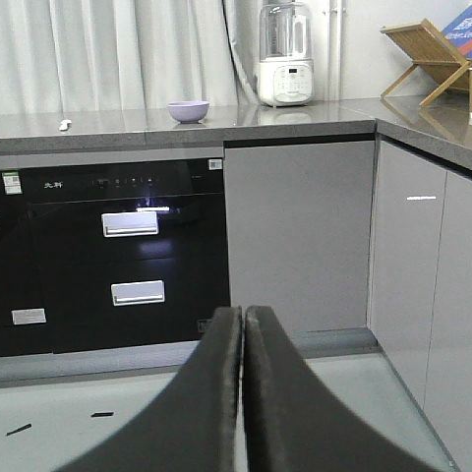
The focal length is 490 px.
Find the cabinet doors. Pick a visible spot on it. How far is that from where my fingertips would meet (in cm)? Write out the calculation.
Where the fingertips would meet: pixel (244, 343), depth ≈ 12.0 cm
Cabinet doors: pixel (300, 236), depth ≈ 156.5 cm
Forward = object depth - fingertip depth = 156.5 - 12.0 = 144.5 cm
Right of the fingertips ≈ 17.9 cm
Down from the fingertips ≈ 2.1 cm
Total distance = √(forward² + right² + down²) = √(144.5² + 17.9² + 2.1²) = 145.6 cm
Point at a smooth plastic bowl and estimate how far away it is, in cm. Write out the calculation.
Location: (189, 110)
Edges: (169, 112), (206, 112)
Size in pixels = 206 - 169 = 37 px
Real size ≈ 11.4 cm
Depth = focal length × real size / size in pixels = 490 × 11.4 / 37 = 151.0 cm
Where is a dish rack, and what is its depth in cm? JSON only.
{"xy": [427, 47], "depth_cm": 169.6}
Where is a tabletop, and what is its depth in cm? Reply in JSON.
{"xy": [304, 118], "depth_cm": 153.9}
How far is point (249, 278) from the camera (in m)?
1.603
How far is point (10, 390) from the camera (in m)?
1.627
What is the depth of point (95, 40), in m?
1.901
